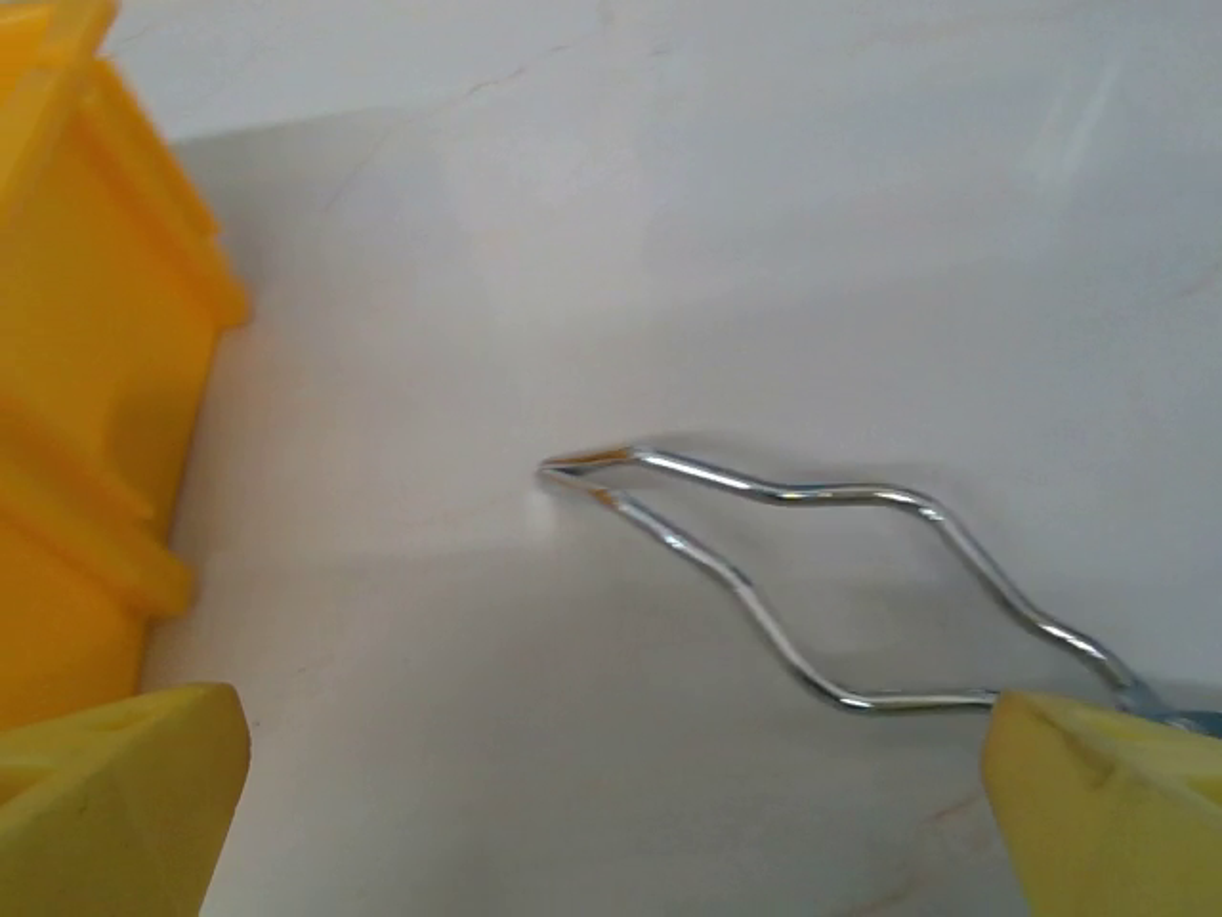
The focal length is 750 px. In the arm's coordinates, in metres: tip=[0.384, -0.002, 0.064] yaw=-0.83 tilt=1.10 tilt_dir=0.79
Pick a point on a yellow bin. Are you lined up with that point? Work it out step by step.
Yellow bin: at (86, 383)
Going straight down, the gripper lands at: (642, 807)
Error right in the image ~ -0.110 m
Error up in the image ~ 0.072 m
Image right, in the arm's axes = (cos(yaw), sin(yaw)) = (cos(-0.83), sin(-0.83)) = (0.675, -0.738)
Image up, in the arm's axes = (-sin(yaw), cos(yaw)) = (0.738, 0.675)
Move = error right * image right + error up * image up = -0.110 * (0.675, -0.738) + 0.072 * (0.738, 0.675) = (-0.021, 0.130) m
New position = tip + move = (0.384, -0.002) + (-0.021, 0.130) = (0.363, 0.128) m
Length of the move = sqrt((-0.021)**2 + 0.130**2) = 0.132 m
Lined up (within 0.02 m)? 0.132 >= 0.02, so no
